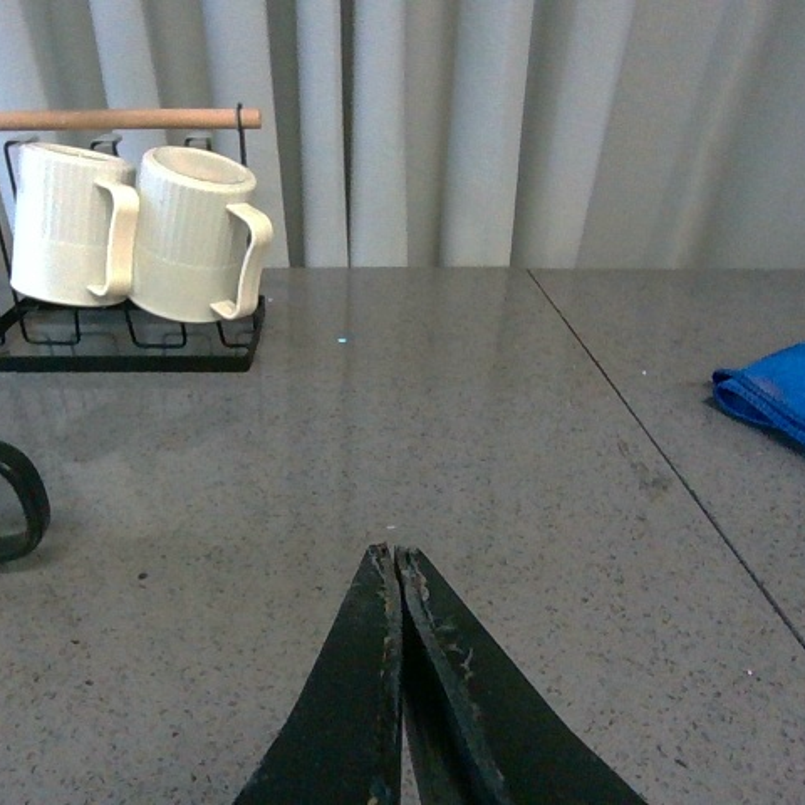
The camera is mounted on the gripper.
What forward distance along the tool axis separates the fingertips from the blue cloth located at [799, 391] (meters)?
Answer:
0.277 meters
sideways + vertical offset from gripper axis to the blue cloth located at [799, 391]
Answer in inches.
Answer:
Right by 11.2 inches; down by 4.7 inches
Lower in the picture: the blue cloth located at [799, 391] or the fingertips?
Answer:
The fingertips
